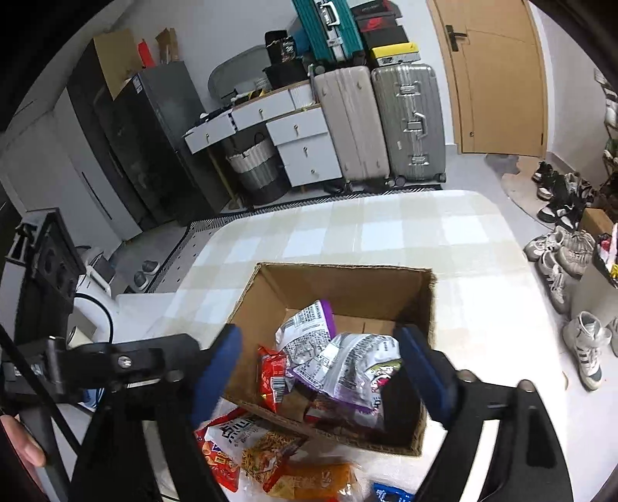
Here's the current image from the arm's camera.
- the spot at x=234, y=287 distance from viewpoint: 477 mm.
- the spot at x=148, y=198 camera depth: 2084 mm.
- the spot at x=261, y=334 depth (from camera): 300 mm.
